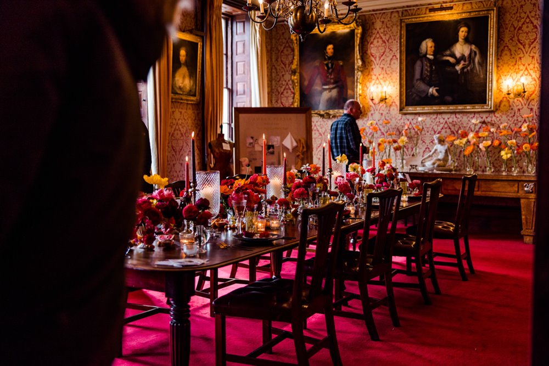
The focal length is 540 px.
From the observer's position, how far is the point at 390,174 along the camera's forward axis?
4520mm

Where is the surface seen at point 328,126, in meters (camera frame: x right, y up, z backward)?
(0.89, 0.94, -8.93)

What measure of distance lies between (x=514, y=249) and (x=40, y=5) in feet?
21.0

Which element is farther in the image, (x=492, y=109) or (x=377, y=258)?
(x=492, y=109)

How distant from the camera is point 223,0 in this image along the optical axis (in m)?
7.86

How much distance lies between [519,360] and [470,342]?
13.1 inches

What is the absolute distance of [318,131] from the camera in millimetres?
9055

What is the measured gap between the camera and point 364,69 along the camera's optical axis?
8.58 metres

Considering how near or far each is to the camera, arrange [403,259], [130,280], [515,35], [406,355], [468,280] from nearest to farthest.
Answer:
[130,280]
[406,355]
[468,280]
[403,259]
[515,35]

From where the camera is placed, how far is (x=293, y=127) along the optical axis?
22.3 feet

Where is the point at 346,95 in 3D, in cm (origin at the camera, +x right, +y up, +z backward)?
(117, 142, -872)

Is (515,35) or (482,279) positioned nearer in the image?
(482,279)

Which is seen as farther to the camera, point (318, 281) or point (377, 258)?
point (377, 258)

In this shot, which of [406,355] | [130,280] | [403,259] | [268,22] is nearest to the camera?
[130,280]

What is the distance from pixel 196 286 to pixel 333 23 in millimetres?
5689

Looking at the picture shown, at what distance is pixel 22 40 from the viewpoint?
1.65 feet

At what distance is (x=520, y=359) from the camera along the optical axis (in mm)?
3020

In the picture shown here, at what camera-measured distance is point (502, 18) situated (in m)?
7.60

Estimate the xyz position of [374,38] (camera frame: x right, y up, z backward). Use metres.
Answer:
(1.58, 2.29, -8.54)

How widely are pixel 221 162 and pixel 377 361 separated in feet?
13.6

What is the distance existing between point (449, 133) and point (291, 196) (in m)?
5.08

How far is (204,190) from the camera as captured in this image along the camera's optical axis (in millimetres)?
2871

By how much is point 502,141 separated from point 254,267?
5109 millimetres
